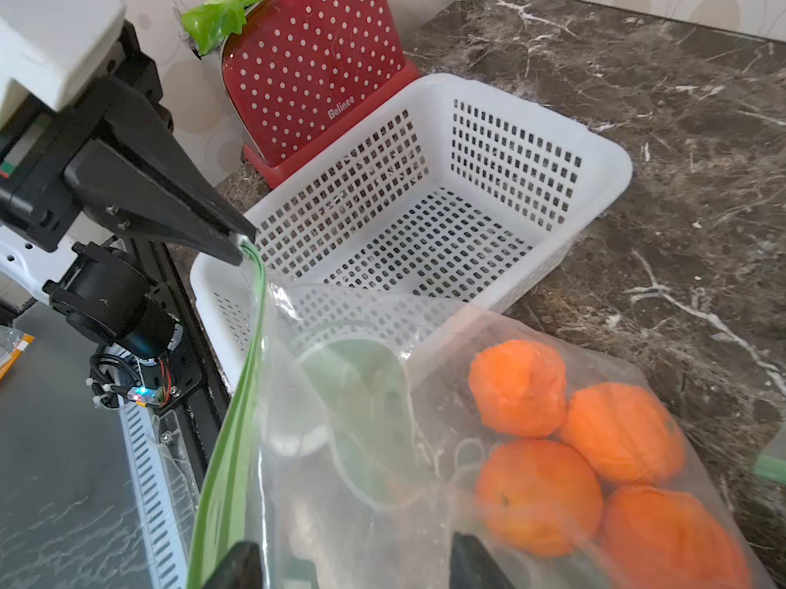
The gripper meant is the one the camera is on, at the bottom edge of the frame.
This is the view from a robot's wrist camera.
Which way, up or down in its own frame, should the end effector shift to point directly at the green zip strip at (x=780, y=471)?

down

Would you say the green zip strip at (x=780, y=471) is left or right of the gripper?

right

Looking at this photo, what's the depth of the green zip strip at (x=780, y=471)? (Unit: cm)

24.1

